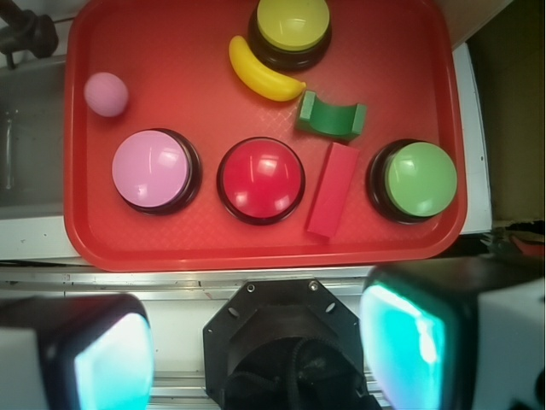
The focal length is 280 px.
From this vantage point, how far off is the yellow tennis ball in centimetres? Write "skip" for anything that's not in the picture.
skip
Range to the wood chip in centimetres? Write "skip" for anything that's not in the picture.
skip
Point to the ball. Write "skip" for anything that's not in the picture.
x=107, y=95
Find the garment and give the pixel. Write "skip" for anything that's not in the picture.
skip
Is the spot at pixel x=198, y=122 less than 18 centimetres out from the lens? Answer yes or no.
No.
